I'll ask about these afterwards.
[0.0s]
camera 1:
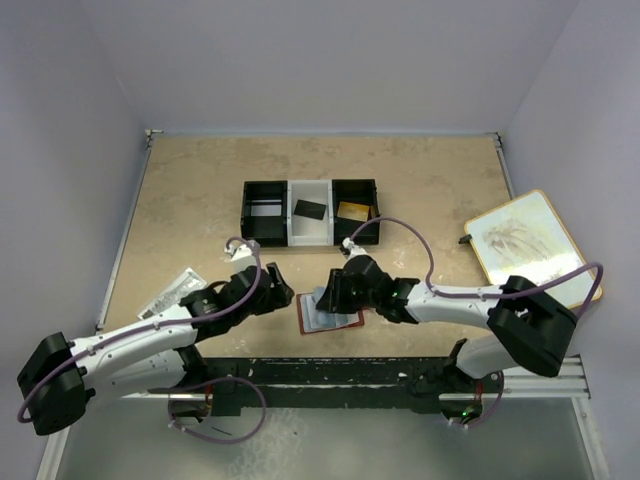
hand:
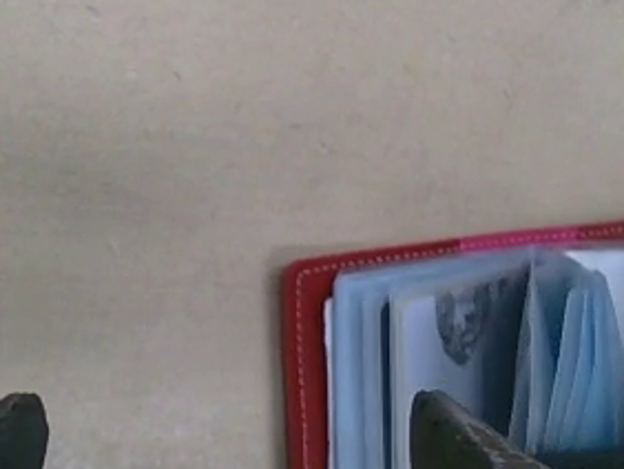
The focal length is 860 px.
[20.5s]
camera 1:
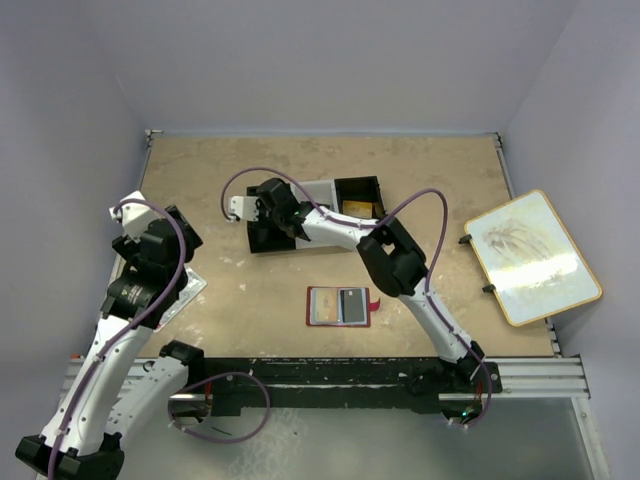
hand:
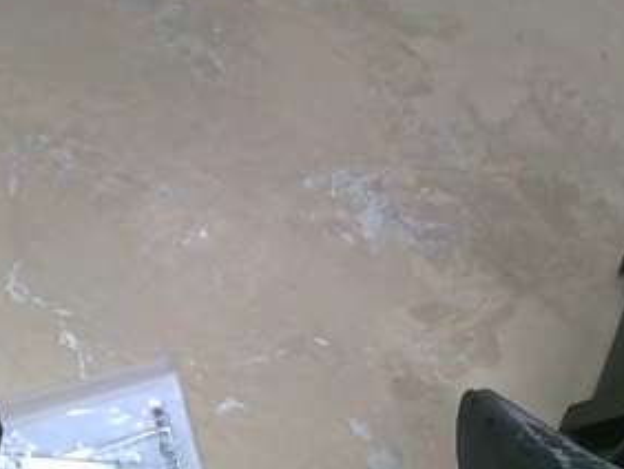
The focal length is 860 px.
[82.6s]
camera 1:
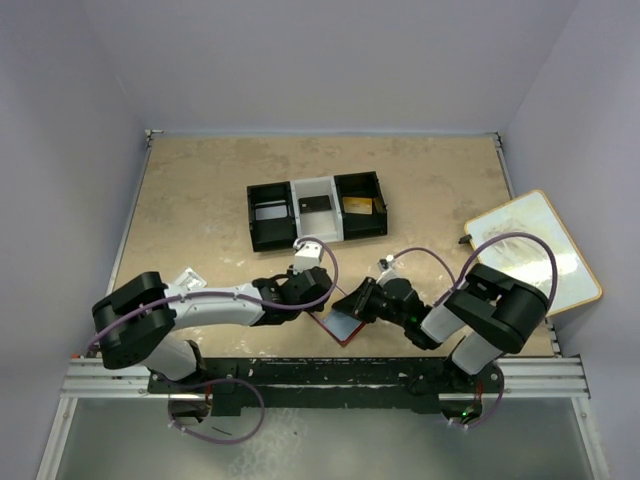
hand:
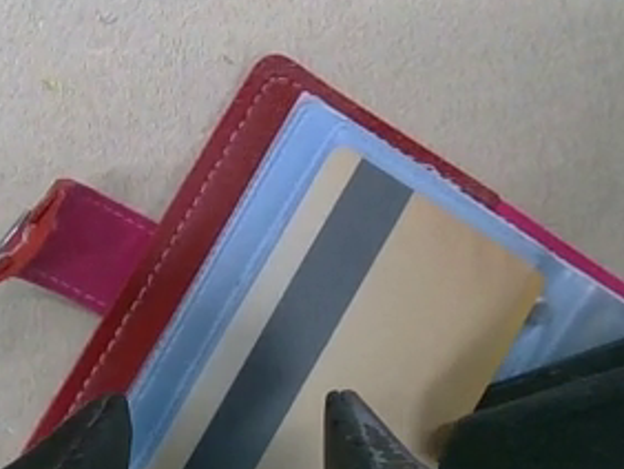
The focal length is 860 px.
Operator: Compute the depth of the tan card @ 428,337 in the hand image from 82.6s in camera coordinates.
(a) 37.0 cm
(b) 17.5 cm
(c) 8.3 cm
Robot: b
